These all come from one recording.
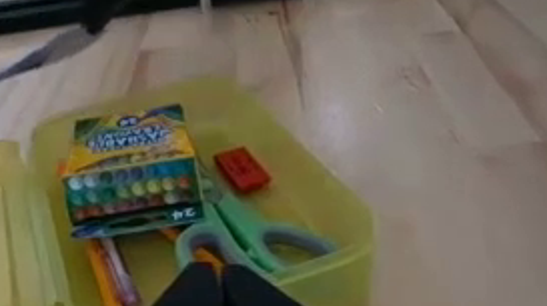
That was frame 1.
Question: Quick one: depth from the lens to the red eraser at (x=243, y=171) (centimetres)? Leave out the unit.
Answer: 39.0

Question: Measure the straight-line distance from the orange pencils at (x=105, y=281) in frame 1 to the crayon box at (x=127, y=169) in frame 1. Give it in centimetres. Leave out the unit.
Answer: 6.7

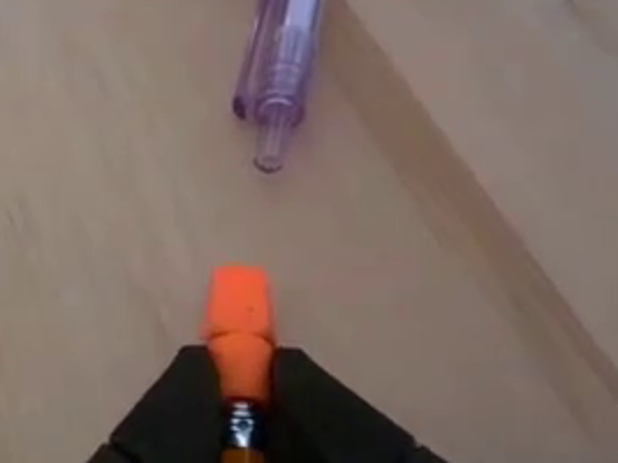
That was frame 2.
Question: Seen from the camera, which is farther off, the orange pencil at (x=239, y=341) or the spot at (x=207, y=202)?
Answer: spot at (x=207, y=202)

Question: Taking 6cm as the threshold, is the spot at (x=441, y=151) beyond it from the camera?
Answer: yes

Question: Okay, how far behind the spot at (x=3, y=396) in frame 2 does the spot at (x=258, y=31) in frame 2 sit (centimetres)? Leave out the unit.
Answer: 5.1

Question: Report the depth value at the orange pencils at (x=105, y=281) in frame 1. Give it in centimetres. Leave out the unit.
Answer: 30.3

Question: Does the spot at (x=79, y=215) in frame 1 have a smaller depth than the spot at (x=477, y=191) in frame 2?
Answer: no

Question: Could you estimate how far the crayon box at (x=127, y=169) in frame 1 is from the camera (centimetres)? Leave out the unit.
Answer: 34.3

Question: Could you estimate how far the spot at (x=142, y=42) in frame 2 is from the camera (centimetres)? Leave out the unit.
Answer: 15.3

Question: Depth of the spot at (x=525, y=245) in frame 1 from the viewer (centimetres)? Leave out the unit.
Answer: 32.9

